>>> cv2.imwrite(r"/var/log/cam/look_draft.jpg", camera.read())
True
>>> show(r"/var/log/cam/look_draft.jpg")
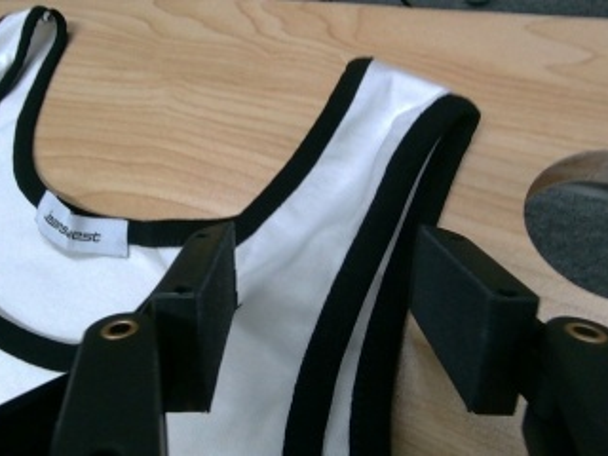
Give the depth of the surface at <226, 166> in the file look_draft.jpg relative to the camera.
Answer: roughly 16.2 cm
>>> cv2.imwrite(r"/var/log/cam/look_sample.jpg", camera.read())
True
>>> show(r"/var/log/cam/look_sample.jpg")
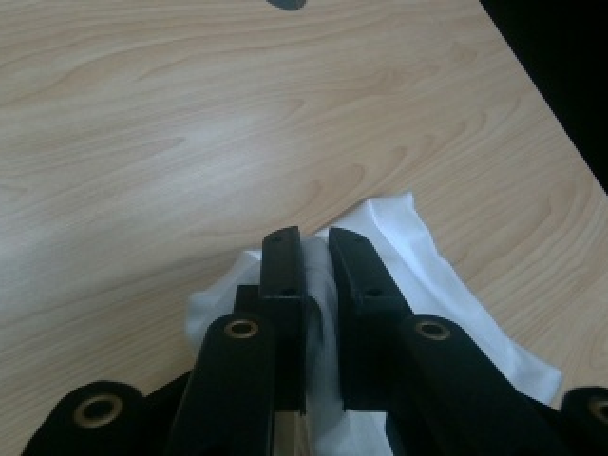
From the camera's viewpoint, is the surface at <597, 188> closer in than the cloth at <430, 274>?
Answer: no
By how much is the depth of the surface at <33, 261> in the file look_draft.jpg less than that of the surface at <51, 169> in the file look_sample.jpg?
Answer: 5.2 cm
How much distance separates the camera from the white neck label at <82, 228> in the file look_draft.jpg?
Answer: roughly 15.5 cm
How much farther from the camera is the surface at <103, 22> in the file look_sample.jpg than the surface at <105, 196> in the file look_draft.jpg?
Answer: 8.3 cm
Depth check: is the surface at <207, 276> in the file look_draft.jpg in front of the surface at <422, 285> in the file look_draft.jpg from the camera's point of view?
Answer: yes
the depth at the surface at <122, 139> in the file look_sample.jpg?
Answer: roughly 23.2 cm
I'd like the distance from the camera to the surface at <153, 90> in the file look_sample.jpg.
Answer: roughly 25.1 cm
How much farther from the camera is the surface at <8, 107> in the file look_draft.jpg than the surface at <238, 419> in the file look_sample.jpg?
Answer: 15.8 cm
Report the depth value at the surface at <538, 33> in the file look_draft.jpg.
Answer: roughly 16.1 cm
